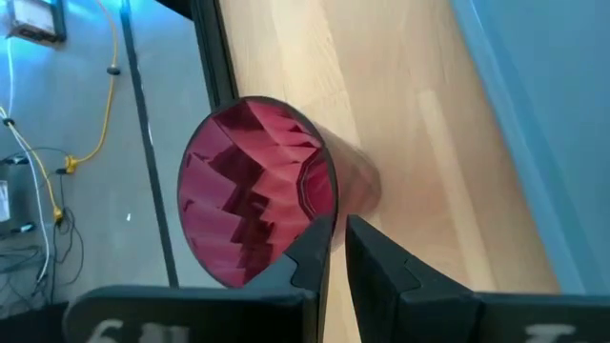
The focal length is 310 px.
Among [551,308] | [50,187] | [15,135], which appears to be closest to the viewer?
[551,308]

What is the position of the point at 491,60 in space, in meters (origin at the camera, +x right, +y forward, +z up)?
(0.111, 0.185, 0.069)

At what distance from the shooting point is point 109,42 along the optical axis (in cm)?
189.9

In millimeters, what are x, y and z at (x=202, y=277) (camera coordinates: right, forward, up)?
(-497, 1455, -487)

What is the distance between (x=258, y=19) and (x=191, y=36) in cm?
146.0

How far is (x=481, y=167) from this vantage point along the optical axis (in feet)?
0.656

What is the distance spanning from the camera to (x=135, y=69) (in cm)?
175.5

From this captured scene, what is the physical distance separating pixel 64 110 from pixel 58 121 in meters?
0.099

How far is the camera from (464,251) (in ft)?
0.670

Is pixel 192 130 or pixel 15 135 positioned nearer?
pixel 192 130

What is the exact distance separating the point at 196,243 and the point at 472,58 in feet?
0.634

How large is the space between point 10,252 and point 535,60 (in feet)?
10.797

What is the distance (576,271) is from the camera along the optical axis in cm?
16.7

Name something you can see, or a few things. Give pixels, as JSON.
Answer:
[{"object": "cup", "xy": [272, 205]}]

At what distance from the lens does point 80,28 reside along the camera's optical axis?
206.6 cm

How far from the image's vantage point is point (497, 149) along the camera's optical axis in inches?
7.70

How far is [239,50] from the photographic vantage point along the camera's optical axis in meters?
0.297

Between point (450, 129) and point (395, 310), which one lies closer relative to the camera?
point (395, 310)
